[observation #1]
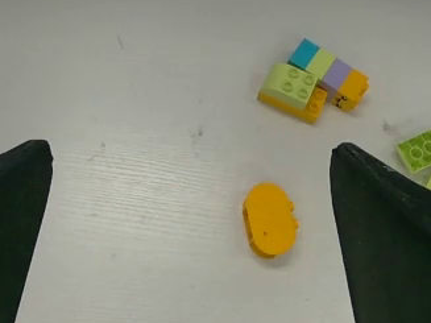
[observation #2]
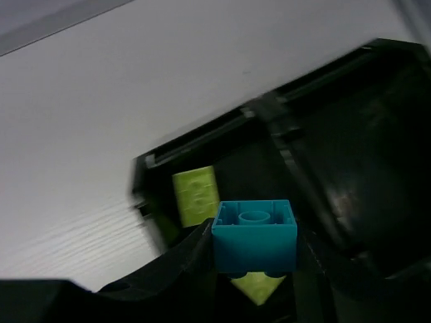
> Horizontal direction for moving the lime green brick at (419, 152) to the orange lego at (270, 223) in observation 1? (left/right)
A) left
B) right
A)
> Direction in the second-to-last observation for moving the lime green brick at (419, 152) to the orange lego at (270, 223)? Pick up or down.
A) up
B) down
B)
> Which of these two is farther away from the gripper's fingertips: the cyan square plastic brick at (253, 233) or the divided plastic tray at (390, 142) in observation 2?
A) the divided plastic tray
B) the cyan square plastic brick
A)
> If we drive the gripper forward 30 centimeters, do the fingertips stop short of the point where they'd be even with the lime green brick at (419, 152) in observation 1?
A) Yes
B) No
B)
